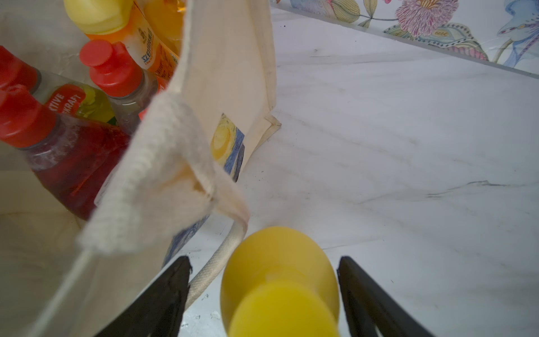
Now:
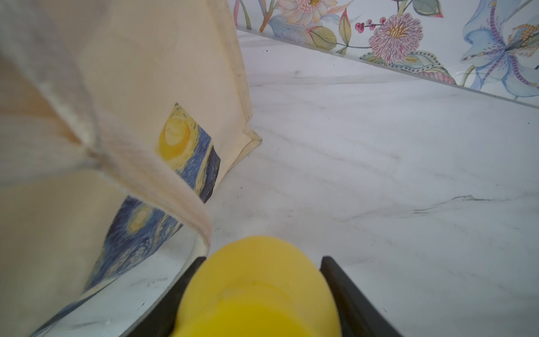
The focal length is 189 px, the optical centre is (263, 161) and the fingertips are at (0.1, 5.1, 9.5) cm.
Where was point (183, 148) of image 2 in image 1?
[224, 149]
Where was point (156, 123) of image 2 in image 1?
[209, 135]
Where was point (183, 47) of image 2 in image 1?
[228, 64]
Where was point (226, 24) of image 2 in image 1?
[265, 31]
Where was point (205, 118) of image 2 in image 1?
[240, 117]
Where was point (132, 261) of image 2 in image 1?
[185, 242]
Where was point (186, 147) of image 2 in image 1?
[227, 147]
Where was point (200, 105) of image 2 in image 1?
[237, 109]
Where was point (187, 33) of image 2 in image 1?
[232, 50]
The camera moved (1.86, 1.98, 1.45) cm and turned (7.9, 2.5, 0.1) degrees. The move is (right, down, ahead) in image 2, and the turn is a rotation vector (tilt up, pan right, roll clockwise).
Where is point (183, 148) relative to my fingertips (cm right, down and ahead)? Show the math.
Same point in image 1: (224, 149)
Lens distortion: small
Corrected for the turn = (224, 149) rotated by (-7.9, -2.5, -0.1) degrees = (215, 175)
Parallax in x = 215 − 183 = 32 px
Pixels from centre = 215 − 263 = -48 px
Depth = (focal length × move right − pixels from centre × move ahead) ÷ parallax = (189 × 1.86 − (-48) × 1.45) ÷ 32 = (351.54 − (-69.6)) ÷ 32 = 421.14 ÷ 32 = 13.2 cm
Right of the camera = (x − centre x) × depth ÷ focal length = (183 − 263) × 13.2 ÷ 189 = -5.6 cm
Down from the camera = (y − centre y) × depth ÷ focal length = (148 − 161) × 13.2 ÷ 189 = -0.9 cm
From the fingertips = (right, down, depth) − fingertips = (-5.6, -0.9, 13.2) − (0.1, 5.1, 9.5) = (-5.7, -6.0, 3.7) cm
Would closing now pinch that exact spot? no
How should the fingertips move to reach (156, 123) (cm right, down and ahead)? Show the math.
Same point in image 1: (209, 135)
Lens distortion: small
Corrected for the turn = (209, 135) rotated by (-7.9, -2.5, -0.1) degrees = (200, 161)
Parallax in x = 200 − 156 = 44 px
Pixels from centre = 200 − 263 = -63 px
Depth = (focal length × move right − pixels from centre × move ahead) ÷ parallax = (189 × 1.86 − (-63) × 1.45) ÷ 44 = (351.54 − (-91.35)) ÷ 44 = 442.89 ÷ 44 = 10.1 cm
Right of the camera = (x − centre x) × depth ÷ focal length = (156 − 263) × 10.1 ÷ 189 = -5.7 cm
Down from the camera = (y − centre y) × depth ÷ focal length = (123 − 161) × 10.1 ÷ 189 = -2.0 cm
From the fingertips = (right, down, depth) − fingertips = (-5.7, -2.0, 10.1) − (0.1, 5.1, 9.5) = (-5.8, -7.1, 0.6) cm
Would closing now pinch that exact spot? no
